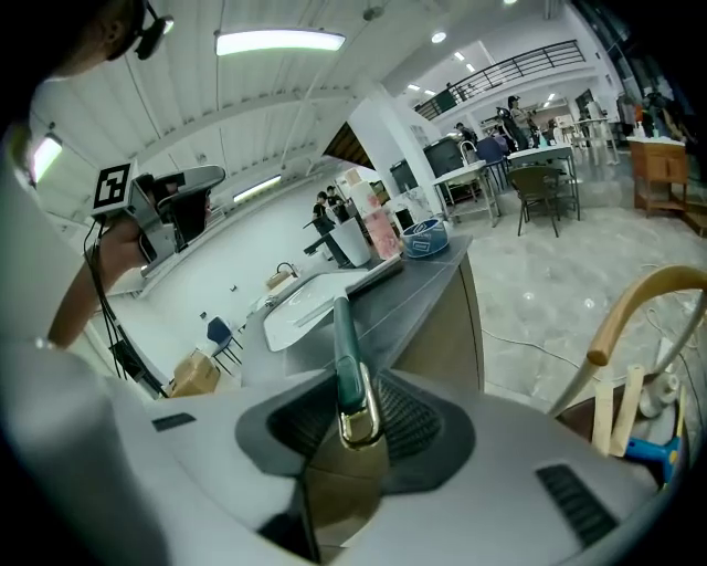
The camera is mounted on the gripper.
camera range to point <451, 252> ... 0.28 metres
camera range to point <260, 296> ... 4.47 metres
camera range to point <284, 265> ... 4.84 metres
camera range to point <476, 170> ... 1.58 metres
